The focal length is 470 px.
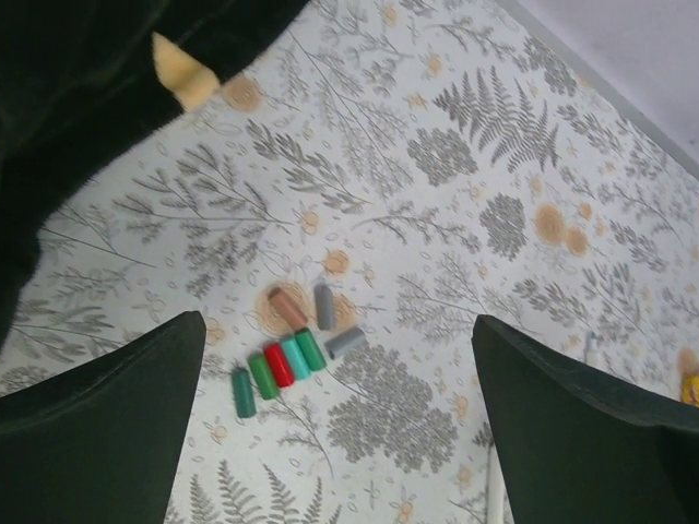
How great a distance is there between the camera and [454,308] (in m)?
0.41

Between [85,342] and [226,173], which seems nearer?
[85,342]

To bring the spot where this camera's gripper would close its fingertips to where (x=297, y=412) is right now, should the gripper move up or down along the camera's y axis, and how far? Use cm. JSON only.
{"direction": "down", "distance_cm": 8.8}

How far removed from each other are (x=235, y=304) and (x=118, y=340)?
0.250 feet

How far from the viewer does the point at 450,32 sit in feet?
1.44

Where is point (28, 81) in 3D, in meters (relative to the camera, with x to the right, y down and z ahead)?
(-0.153, -0.086, 0.223)

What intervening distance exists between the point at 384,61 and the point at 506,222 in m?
0.18

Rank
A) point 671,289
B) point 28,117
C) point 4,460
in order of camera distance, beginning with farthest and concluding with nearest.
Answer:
point 671,289 > point 28,117 > point 4,460

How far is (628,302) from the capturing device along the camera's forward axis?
0.51 m

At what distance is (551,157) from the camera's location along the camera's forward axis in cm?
48.0

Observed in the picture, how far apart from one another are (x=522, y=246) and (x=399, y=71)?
0.20m

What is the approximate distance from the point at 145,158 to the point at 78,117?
0.146ft

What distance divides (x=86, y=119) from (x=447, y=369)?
32.1 cm

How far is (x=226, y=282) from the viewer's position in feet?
1.06

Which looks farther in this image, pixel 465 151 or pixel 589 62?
pixel 589 62

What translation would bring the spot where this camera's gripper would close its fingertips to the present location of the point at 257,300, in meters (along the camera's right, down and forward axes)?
(-0.063, 0.007, 0.183)

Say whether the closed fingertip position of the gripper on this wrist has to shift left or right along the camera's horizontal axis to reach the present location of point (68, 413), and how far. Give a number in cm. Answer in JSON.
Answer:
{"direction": "left", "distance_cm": 4.4}

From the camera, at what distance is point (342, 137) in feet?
1.24

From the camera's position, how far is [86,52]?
26.0 centimetres

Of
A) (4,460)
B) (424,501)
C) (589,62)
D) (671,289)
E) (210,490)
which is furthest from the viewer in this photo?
(671,289)

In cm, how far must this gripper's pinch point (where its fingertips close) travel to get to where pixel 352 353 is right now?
21.6

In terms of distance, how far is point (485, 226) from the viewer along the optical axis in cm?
43.1

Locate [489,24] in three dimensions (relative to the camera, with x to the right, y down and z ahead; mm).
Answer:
(138, -234, 462)

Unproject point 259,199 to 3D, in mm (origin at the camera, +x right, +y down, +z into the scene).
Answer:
(-65, -45, 341)

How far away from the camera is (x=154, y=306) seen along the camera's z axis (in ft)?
0.99

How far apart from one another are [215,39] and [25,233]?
17.6cm

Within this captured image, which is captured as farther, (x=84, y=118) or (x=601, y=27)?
(x=601, y=27)
